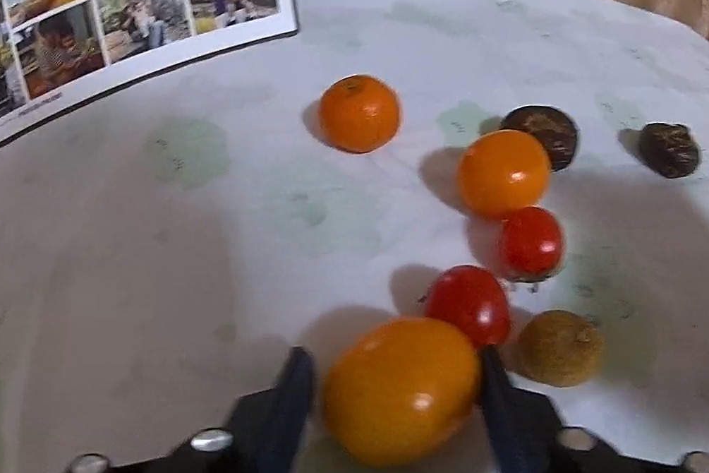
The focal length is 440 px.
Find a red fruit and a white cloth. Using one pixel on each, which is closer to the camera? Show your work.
Red fruit: at (467, 297), depth ≈ 12.7 cm
White cloth: at (130, 265), depth ≈ 15.3 cm
Depths: 12.7 < 15.3
Closer: red fruit
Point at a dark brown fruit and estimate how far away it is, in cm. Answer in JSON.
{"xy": [667, 147], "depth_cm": 21.3}
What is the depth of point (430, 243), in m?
0.173
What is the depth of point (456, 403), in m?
0.102
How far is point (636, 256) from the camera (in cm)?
17.7
